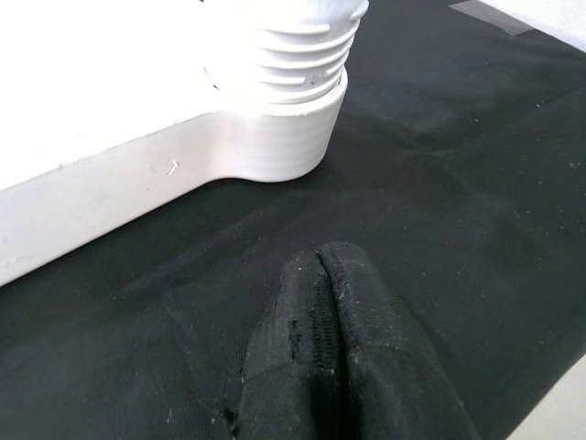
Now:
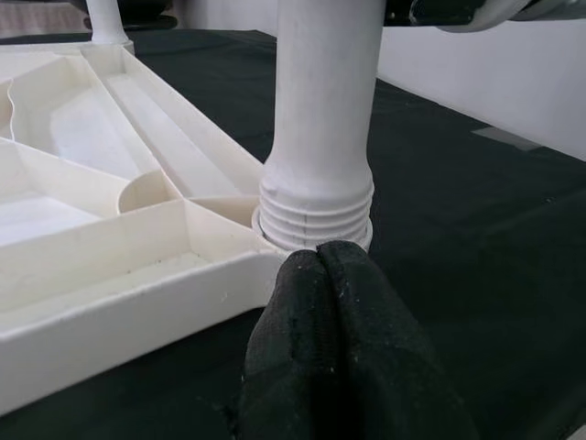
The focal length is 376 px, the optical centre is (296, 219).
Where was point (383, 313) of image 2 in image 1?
on the gripper
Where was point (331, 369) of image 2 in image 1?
on the gripper
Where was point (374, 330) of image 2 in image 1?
on the gripper
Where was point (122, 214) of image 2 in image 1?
out of view
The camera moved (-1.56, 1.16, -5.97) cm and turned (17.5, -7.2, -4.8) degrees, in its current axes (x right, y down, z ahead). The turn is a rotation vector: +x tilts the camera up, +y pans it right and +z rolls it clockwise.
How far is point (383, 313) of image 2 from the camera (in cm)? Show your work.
Match in image 1: it moves with the camera, so can't triangulate
Depth by eye ≈ 6.6 cm
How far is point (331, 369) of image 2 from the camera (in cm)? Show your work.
Match in image 1: it moves with the camera, so can't triangulate
Depth by eye ≈ 5.9 cm
